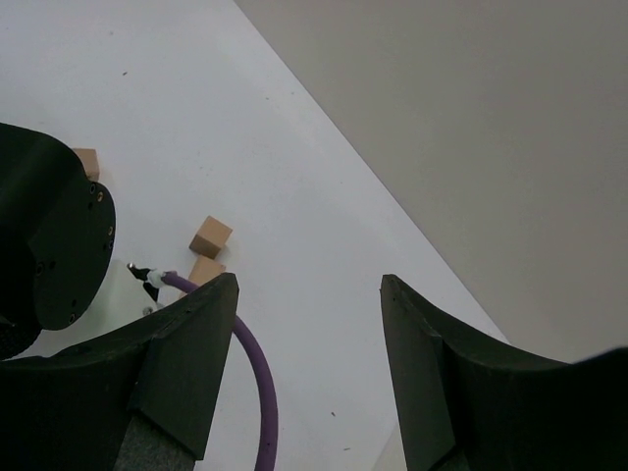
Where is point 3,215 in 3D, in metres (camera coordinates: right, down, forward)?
(-0.090, -0.005, 0.108)

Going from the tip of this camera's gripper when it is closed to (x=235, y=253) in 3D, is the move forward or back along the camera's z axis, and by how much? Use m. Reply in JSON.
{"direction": "forward", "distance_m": 0.289}

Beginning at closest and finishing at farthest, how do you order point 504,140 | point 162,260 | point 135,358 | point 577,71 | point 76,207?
point 135,358
point 76,207
point 162,260
point 577,71
point 504,140

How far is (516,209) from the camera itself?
1.772 feet

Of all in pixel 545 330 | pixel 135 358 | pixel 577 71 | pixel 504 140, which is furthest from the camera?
pixel 545 330

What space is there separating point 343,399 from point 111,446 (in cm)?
38.0

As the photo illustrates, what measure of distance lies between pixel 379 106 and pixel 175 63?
1.030ft

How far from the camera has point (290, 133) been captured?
1.984ft

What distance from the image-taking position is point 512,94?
1.608 feet

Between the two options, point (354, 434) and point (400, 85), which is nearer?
point (354, 434)

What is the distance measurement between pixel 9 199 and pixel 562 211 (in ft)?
1.858

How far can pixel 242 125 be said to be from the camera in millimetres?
558

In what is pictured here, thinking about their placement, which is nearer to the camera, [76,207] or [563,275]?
[76,207]

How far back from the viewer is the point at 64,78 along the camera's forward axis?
439 millimetres

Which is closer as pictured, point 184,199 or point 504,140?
point 184,199

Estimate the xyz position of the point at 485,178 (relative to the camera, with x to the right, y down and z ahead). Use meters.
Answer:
(0.234, -0.079, 0.552)

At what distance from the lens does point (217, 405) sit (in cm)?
34.5

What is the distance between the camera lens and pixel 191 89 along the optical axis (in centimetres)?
54.1

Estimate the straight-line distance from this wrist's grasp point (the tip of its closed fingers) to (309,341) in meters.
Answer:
0.298

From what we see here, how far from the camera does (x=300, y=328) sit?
43.3 centimetres

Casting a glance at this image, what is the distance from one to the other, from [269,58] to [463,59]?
0.344 metres

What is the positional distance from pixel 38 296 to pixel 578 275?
594 mm

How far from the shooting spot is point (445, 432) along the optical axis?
7.1cm

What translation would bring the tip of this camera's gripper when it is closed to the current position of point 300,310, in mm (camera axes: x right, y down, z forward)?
(-19, 71, 296)

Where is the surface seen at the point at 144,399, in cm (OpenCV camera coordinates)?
(-3.5, 3.3, 7.5)

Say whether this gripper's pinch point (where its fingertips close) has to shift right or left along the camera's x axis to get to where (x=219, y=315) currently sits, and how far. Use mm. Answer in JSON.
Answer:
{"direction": "left", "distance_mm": 28}

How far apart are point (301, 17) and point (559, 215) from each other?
0.511 metres
